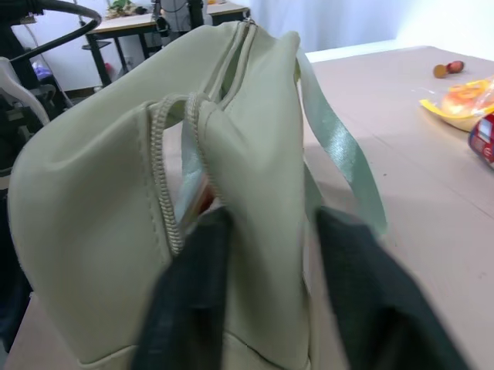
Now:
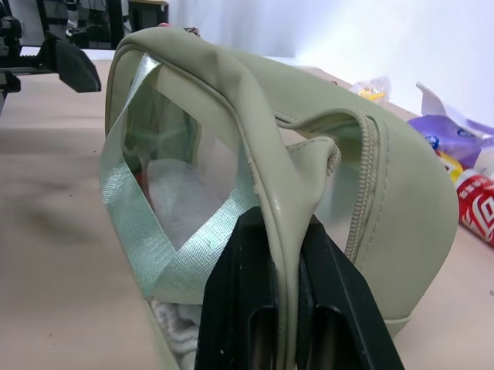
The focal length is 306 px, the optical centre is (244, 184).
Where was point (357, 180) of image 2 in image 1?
moved
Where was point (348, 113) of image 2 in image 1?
moved
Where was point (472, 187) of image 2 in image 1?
out of view
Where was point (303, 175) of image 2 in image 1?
moved
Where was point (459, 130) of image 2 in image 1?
out of view
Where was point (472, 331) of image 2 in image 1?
out of view
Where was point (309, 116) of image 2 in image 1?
moved
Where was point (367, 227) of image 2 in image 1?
moved
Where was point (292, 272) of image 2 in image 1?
moved
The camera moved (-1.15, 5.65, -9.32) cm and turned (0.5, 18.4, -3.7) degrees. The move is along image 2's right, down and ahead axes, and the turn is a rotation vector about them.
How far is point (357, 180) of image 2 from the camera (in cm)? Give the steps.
In image 1: it moved, so can't triangulate
Depth ≈ 9.5 cm
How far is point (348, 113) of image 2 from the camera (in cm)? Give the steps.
In image 1: it moved, so can't triangulate
Depth ≈ 9.8 cm
